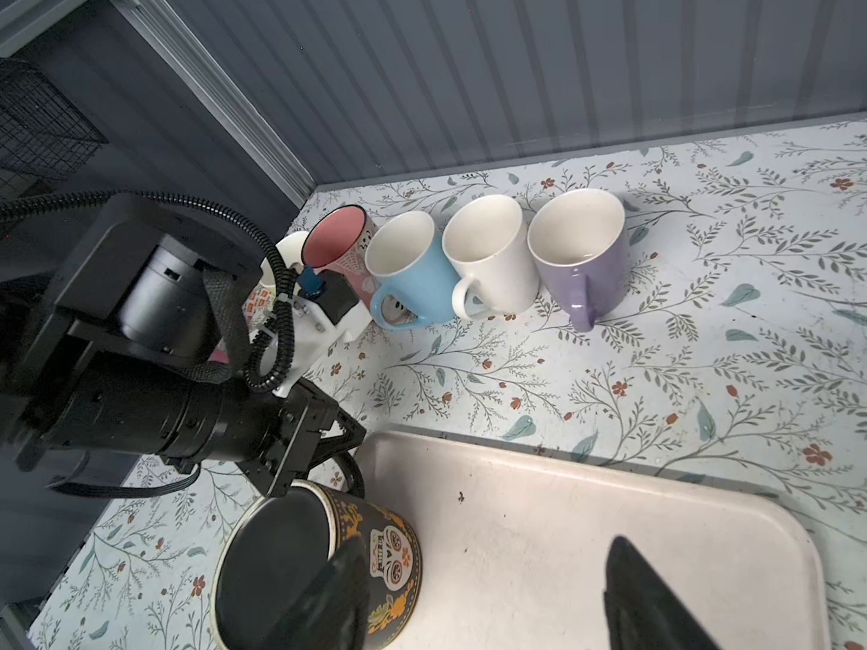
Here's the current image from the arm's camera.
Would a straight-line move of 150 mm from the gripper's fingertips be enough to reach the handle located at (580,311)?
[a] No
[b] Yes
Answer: [a] No
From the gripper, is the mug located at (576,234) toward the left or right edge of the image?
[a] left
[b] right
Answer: [b] right
